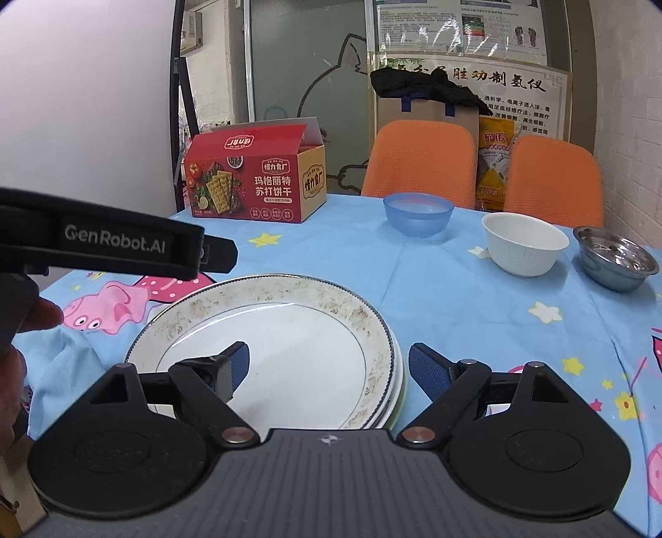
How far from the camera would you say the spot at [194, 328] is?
Looks like 205 mm.
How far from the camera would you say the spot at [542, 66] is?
Looks like 873 mm.
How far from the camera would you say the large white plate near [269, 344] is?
Looks like 199 mm.
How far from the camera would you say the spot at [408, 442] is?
Looks like 54 mm.
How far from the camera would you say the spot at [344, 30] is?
Looks like 1196 mm.
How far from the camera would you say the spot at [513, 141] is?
Looks like 1105 mm.
